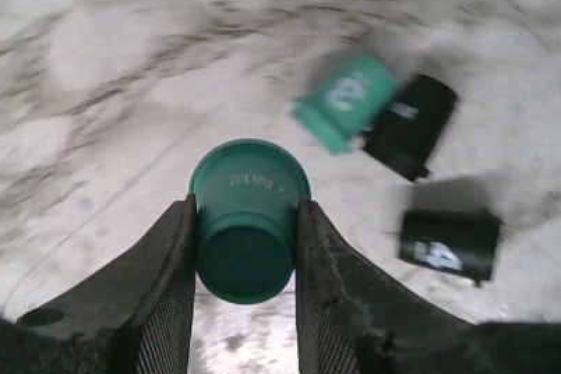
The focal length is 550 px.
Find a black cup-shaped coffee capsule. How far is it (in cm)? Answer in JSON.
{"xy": [408, 129], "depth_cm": 24.0}
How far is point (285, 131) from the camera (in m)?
0.28
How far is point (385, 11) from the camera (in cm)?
26.3
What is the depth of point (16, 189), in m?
0.31
